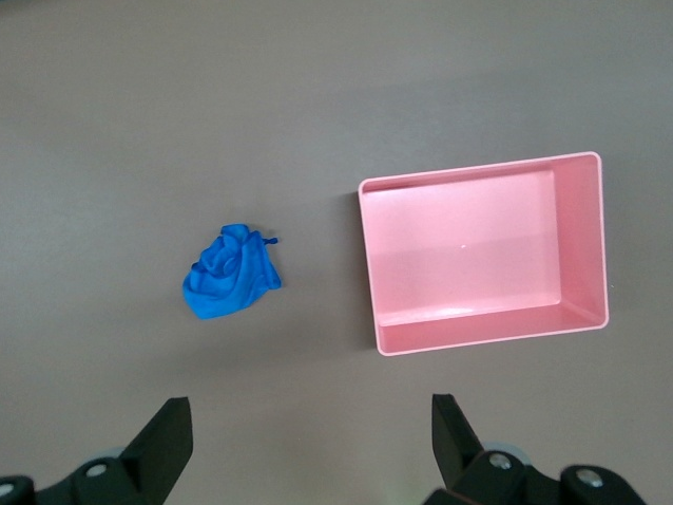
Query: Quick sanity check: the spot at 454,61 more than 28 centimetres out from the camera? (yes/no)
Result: yes
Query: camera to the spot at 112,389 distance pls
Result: 66.3 centimetres
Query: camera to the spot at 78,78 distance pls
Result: 60.6 centimetres
